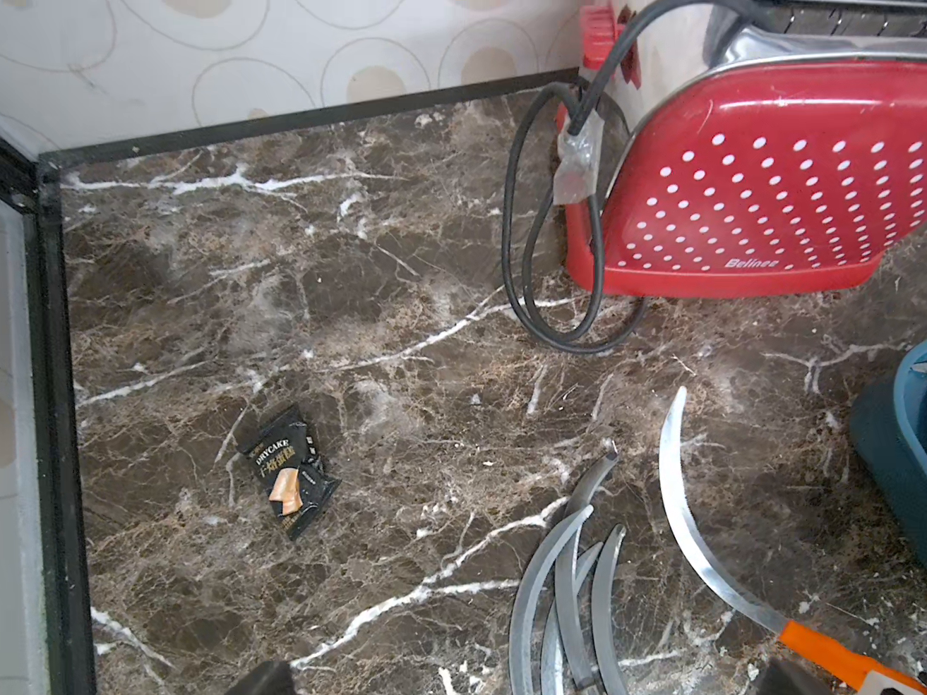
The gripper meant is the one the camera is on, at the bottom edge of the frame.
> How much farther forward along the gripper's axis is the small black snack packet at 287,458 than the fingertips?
~22.9 centimeters
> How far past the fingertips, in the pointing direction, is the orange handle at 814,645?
~14.9 centimeters
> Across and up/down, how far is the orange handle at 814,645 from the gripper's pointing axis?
18.4 centimeters to the right, 17.4 centimeters down
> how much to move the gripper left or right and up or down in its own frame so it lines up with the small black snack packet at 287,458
17.3 centimeters to the left, 9.0 centimeters down
